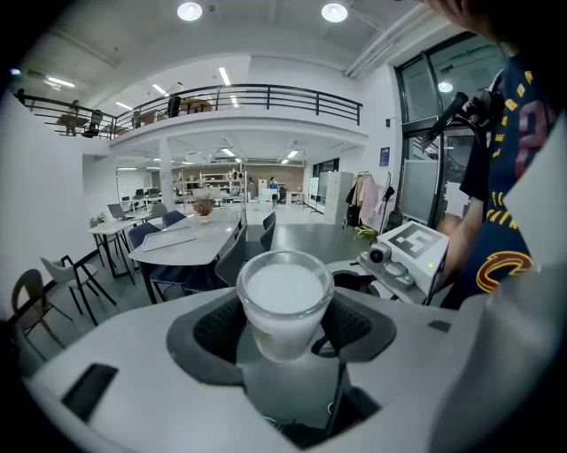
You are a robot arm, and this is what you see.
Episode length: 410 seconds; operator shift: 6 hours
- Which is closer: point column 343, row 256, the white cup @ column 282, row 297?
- The white cup @ column 282, row 297.
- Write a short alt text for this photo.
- A wrist-camera view of a cup between dark gripper fingers in a bright office with tables, chairs and an upper balcony.
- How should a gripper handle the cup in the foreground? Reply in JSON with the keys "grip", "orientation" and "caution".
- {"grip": "hold the sides gently but firmly", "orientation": "keep it upright", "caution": "move slowly and avoid squeezing too hard"}
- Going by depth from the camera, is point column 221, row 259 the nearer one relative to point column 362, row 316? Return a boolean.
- False
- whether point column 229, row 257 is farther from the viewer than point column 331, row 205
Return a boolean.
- False
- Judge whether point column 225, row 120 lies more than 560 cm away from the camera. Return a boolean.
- False
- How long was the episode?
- 410 seconds
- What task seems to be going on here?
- A gripper seems to be grasping or moving a cup at a table.
